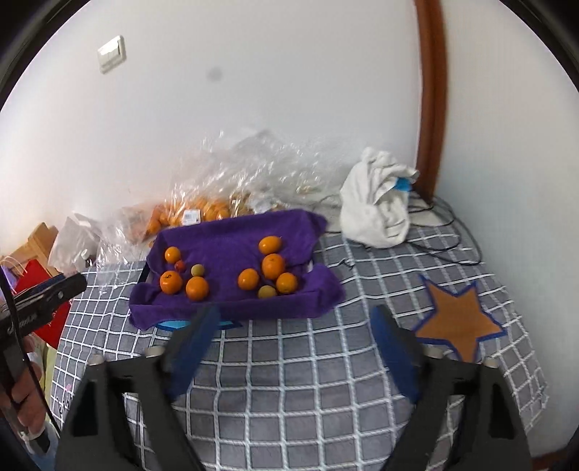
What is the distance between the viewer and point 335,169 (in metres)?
0.49

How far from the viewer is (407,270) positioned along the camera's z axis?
0.34m

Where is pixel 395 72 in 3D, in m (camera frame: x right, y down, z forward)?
(0.257, -0.441, 0.390)

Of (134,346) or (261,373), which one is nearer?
(261,373)

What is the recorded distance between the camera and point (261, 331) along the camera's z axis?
303 mm

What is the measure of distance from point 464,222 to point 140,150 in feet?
2.85

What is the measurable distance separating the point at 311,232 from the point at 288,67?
382 millimetres

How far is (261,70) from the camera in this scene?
1.258ft

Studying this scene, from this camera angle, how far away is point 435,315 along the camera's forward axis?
0.27 meters

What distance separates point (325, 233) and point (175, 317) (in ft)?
1.03

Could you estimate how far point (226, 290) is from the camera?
1.165 ft

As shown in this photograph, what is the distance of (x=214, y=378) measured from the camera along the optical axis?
250 millimetres

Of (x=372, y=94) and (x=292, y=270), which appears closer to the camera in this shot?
(x=292, y=270)

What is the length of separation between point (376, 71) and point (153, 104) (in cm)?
55.4

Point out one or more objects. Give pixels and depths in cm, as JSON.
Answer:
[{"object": "crumpled white cloth", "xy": [376, 214], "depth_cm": 35.9}, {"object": "purple towel", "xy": [231, 232], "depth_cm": 45.1}]

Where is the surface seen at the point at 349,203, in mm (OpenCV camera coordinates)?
(106, -84, 409)

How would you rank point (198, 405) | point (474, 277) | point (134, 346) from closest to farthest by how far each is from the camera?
point (198, 405)
point (134, 346)
point (474, 277)

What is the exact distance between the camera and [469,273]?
12.64 inches
